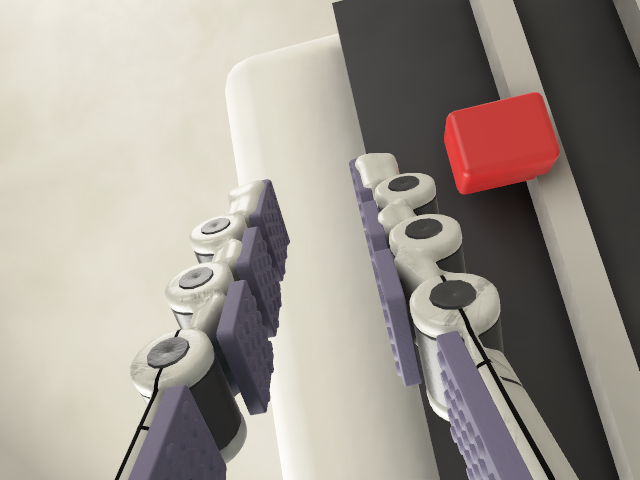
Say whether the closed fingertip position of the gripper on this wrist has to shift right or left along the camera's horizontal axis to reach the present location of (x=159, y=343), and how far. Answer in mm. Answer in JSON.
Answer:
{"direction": "left", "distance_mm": 29}

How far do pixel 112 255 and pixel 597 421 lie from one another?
5.578 feet

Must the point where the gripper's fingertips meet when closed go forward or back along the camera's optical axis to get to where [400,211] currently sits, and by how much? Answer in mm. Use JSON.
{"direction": "back", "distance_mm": 23}

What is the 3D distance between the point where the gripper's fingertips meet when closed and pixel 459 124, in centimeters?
7.5

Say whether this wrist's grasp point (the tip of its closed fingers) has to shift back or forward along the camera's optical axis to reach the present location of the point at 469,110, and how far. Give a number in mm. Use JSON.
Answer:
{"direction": "forward", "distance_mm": 42}

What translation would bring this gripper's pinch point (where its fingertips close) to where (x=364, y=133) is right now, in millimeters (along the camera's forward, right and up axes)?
(88, 20, 44)

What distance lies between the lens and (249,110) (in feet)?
0.94

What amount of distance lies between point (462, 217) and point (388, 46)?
0.284ft

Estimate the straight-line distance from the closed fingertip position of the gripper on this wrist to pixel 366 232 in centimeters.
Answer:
2.6

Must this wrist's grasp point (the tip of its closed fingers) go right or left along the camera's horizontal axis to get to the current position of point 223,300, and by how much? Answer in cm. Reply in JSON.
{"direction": "left", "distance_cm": 1.9}

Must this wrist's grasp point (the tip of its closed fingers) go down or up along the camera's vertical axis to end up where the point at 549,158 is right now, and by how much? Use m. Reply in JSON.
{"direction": "up", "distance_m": 0.025}

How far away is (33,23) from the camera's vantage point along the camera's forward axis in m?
2.01

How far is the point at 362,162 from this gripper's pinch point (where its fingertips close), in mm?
23

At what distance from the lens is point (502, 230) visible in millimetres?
217

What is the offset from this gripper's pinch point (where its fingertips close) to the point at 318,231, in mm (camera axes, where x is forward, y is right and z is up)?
(111, 0, 2)

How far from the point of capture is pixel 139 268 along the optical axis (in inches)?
66.64

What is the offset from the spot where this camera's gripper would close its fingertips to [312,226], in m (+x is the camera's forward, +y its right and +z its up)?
(0.113, -0.003, 0.004)

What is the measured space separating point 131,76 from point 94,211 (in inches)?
19.36

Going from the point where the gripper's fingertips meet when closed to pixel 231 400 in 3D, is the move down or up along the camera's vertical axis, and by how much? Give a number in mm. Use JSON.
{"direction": "down", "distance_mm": 33}

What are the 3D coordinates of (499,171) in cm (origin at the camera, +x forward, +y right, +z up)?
(18.7, 6.2, 2.4)
